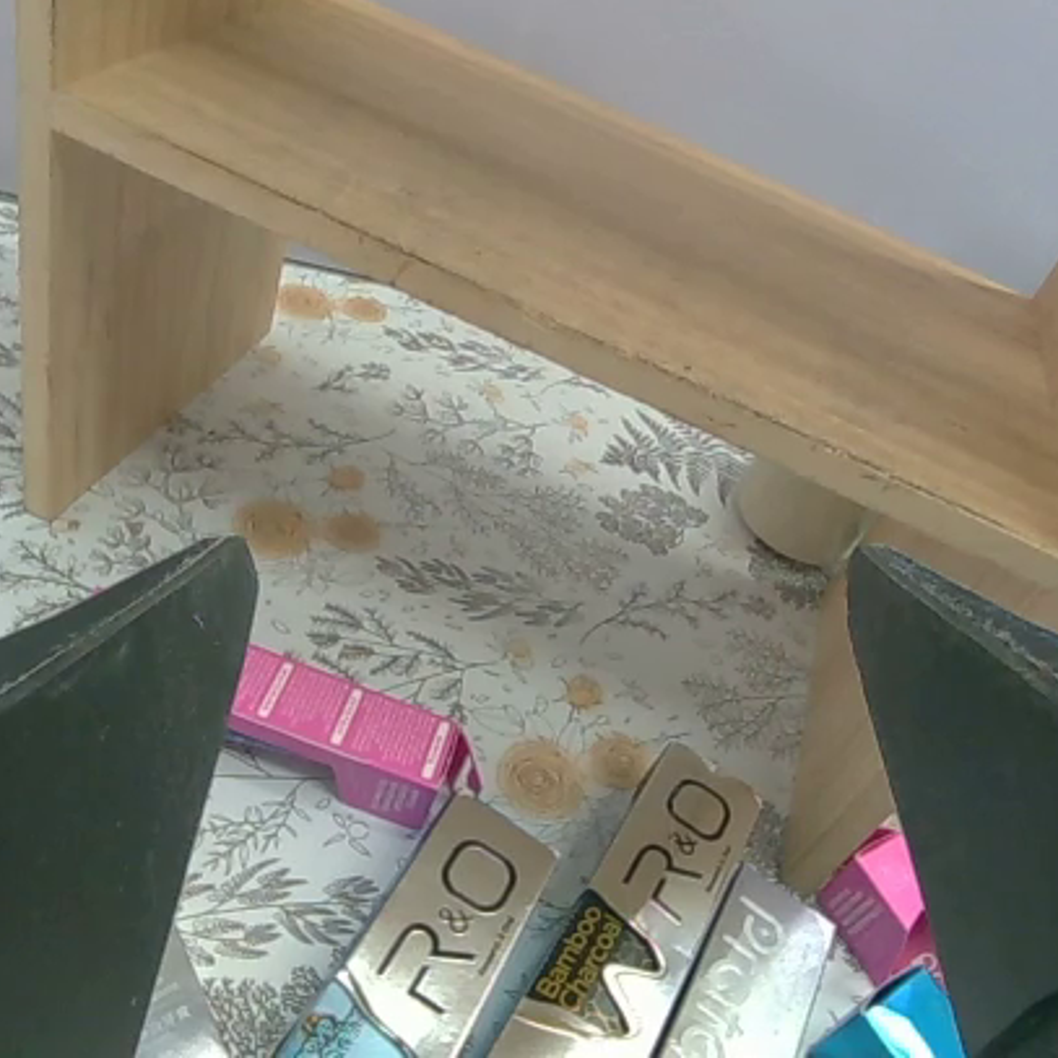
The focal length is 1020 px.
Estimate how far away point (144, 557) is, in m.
0.472
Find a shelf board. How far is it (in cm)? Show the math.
Pixel: (482, 188)
Opposite edges: (175, 47), (1054, 451)
Span in the image = √((1054 − 175)² + (451 − 47)²) = 967 px
Physical span ≈ 36.2 cm
Distance = focal length × physical span ÷ span in the image = 1020 × 36.2 ÷ 967 = 38.2 cm
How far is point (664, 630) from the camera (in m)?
0.540
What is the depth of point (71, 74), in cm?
34.5
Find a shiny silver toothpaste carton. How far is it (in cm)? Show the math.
Pixel: (604, 994)
Opposite edges: (581, 897), (693, 959)
Span in the image = √((693 − 581)² + (959 − 897)²) = 128 px
Physical span ≈ 4.5 cm
Distance = focal length × physical span ÷ span in the image = 1020 × 4.5 ÷ 128 = 35.9 cm
